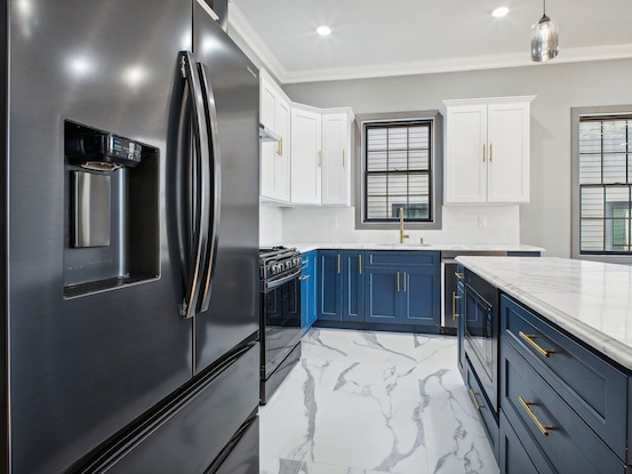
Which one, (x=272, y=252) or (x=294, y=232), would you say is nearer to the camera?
(x=272, y=252)

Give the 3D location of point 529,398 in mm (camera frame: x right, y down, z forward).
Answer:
(700, 527, 1125)

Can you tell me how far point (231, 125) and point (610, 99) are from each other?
14.8 feet

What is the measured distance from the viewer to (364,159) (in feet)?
14.4

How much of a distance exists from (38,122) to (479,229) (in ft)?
13.8

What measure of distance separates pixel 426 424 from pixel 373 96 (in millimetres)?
3620

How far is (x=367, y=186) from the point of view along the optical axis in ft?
14.5

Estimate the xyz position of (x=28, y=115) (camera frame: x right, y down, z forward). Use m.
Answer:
(-0.41, -0.18, 0.54)

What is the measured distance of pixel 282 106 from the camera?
146 inches

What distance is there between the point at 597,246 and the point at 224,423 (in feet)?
14.6

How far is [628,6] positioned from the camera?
2.94 meters

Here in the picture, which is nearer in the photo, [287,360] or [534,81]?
[287,360]

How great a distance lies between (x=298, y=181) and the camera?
3951 millimetres

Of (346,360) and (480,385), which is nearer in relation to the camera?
(480,385)

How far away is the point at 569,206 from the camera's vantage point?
385 centimetres

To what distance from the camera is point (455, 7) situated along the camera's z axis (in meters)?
3.03

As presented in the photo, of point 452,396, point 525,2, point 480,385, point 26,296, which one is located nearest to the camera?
point 26,296

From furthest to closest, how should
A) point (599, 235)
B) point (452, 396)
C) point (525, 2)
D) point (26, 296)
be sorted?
point (599, 235) → point (525, 2) → point (452, 396) → point (26, 296)

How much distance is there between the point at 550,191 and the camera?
3.87 m

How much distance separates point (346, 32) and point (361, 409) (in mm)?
3355

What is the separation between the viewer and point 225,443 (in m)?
1.10

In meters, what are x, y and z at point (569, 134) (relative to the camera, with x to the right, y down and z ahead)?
(2.86, -1.16, 3.83)

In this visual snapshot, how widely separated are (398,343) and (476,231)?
1.68 meters
